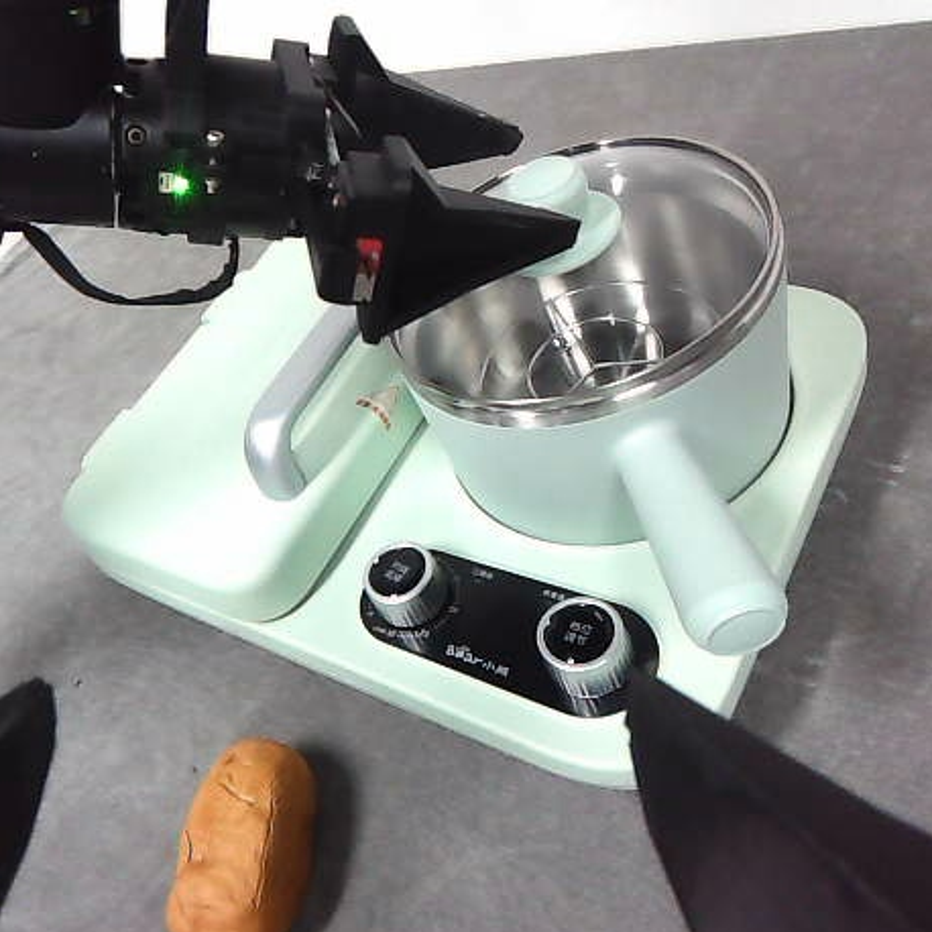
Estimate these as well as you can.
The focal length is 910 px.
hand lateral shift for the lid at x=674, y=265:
14.0cm right
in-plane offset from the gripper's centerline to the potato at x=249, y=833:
3.8cm left / 19.9cm down
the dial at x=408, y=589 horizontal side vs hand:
right
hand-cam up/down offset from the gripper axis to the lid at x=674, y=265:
1.8cm up
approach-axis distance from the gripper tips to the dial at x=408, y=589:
24.4cm
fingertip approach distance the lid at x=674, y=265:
29.0cm
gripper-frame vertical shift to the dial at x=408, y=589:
11.0cm down
